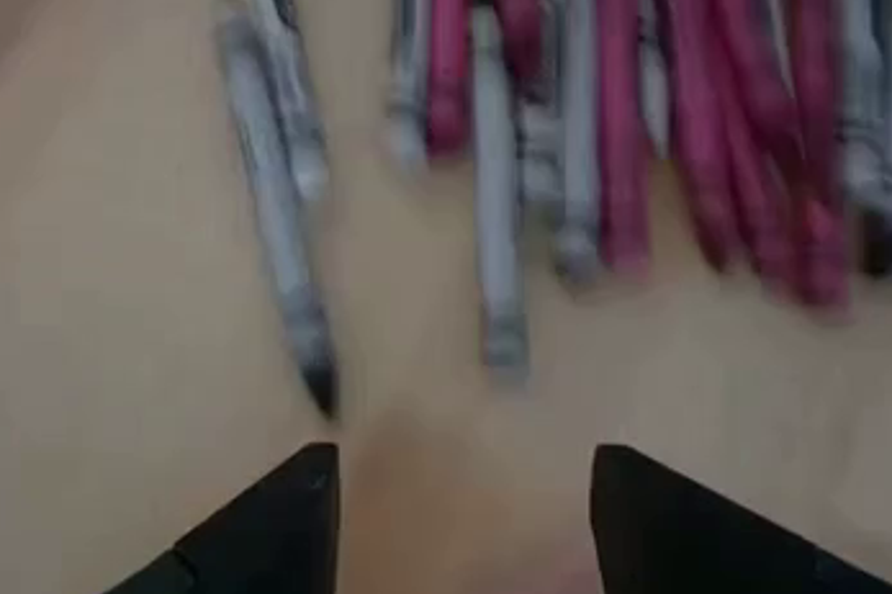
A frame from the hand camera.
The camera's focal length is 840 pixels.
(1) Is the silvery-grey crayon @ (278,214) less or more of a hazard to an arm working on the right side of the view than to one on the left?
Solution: less
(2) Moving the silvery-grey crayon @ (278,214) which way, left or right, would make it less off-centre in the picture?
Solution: right
